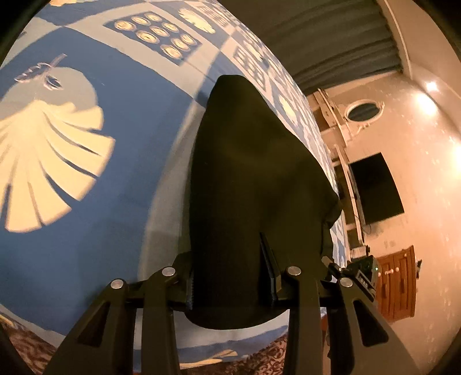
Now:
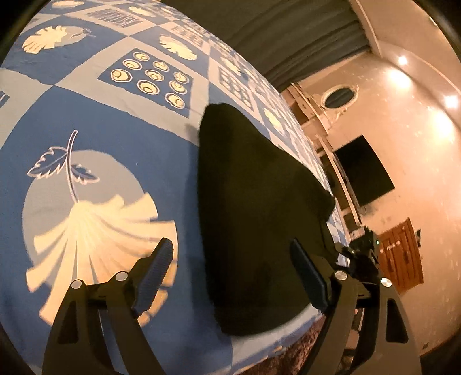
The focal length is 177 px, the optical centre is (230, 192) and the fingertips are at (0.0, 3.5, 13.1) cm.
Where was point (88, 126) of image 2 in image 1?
[75, 53]
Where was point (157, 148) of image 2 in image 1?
[132, 81]
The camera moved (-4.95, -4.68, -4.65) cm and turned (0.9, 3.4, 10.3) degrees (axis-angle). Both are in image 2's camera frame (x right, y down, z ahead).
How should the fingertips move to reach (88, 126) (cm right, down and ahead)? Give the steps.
Same point in image 1: (75, 53)
Lens distortion: too large to triangulate
Estimated depth ≈ 11.5 cm
Right of the camera ≈ -13.3 cm
Down from the camera ≈ -6.1 cm
Offset = (right, down, depth) - fingertips = (-13.3, -6.1, 11.5) - (0.0, 3.5, 13.1) = (-13.3, -9.6, -1.6) cm
Between the fingers? no
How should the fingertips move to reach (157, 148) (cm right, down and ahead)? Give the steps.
Same point in image 1: (132, 81)
Lens distortion: too large to triangulate
Estimated depth ≈ 17.1 cm
Right of the camera ≈ -7.7 cm
Down from the camera ≈ -4.6 cm
Offset = (right, down, depth) - fingertips = (-7.7, -4.6, 17.1) - (0.0, 3.5, 13.1) = (-7.7, -8.1, 4.0) cm
Between the fingers? no
